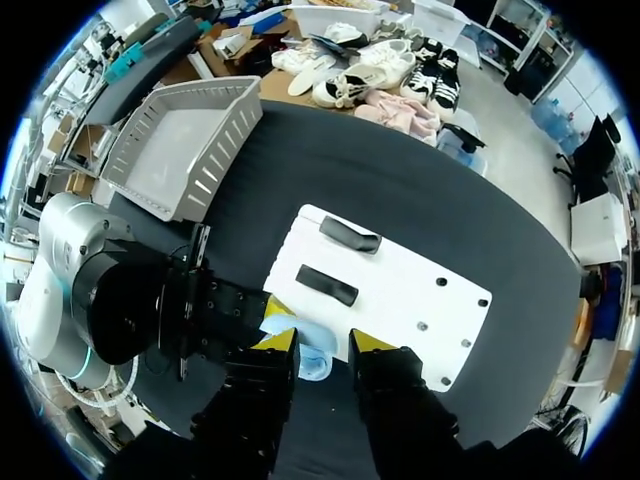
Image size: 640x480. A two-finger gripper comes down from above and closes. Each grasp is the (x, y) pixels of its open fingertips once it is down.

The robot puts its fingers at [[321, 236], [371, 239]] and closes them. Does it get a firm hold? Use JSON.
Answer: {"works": false, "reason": "too_narrow"}

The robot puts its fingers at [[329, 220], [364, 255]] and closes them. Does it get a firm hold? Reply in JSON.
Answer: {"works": false, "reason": "too_narrow"}

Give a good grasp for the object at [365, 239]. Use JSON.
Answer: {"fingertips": [[340, 254], [356, 222]]}

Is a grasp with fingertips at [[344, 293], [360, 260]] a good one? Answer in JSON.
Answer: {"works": false, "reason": "finger_hits_object"}

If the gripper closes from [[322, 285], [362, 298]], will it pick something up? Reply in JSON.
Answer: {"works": false, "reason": "slips"}

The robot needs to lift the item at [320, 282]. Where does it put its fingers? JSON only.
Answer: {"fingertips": [[319, 300], [335, 267]]}

